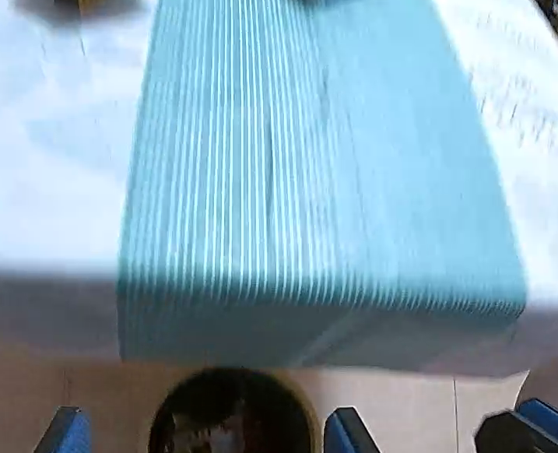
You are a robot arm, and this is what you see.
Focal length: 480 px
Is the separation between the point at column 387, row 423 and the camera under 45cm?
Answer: no
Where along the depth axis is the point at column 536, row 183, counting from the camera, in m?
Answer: Estimated at 0.309m.
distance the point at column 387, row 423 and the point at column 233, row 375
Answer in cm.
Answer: I'd say 38.6cm.
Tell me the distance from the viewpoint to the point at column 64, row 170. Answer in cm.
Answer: That's 21.5cm.
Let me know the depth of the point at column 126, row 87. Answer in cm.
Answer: Estimated at 24.8cm.
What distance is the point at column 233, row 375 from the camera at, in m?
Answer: Somewhere near 0.670m.
